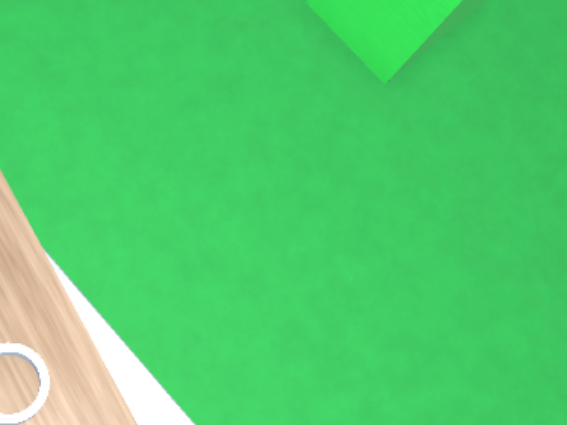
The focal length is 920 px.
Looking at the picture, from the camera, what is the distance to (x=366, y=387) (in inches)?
83.73

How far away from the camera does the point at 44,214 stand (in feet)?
6.616

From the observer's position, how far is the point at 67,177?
2063 millimetres

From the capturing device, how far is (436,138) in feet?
7.926

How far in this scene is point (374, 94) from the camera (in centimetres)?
240.3
